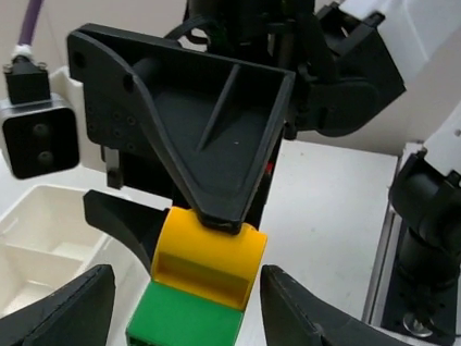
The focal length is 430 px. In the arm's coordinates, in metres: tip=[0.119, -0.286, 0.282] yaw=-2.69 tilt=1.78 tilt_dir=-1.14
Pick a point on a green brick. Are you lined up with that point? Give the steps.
Green brick: pixel (183, 342)
Going straight down, the gripper lands at: (192, 274)
Error right in the image ~ -0.001 m
Error up in the image ~ -0.032 m
Image right, in the arm's axes = (cos(yaw), sin(yaw)) = (cos(-2.69), sin(-2.69)) = (-0.900, -0.436)
Image up, in the arm's axes = (-sin(yaw), cos(yaw)) = (0.436, -0.900)
Move = error right * image right + error up * image up = -0.001 * (-0.900, -0.436) + (-0.032) * (0.436, -0.900) = (-0.013, 0.029) m
New position = tip + move = (0.119, -0.286) + (-0.013, 0.029) = (0.106, -0.257) m
Distance to move = sqrt((-0.013)**2 + 0.029**2) = 0.032 m
Lined up (within 0.02 m)? 0.032 >= 0.02, so no
